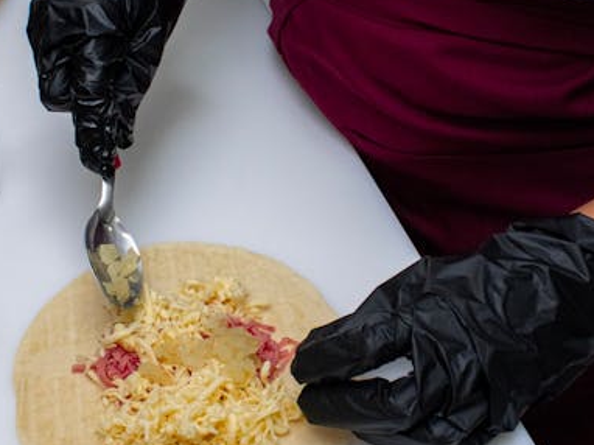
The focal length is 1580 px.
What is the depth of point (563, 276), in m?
0.853
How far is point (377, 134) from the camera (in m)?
1.001
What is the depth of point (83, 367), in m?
0.888
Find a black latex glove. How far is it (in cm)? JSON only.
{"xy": [118, 13], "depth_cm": 97.5}
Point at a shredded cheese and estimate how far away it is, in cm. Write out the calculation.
Pixel: (193, 378)
Edges: (103, 405), (293, 349)
Apparent span = sqrt((293 - 103)**2 + (405 - 349)**2) = 198 px
True span ~ 10.9 cm
Depth = focal length * true span / apparent span = 1580 * 10.9 / 198 = 87.0 cm
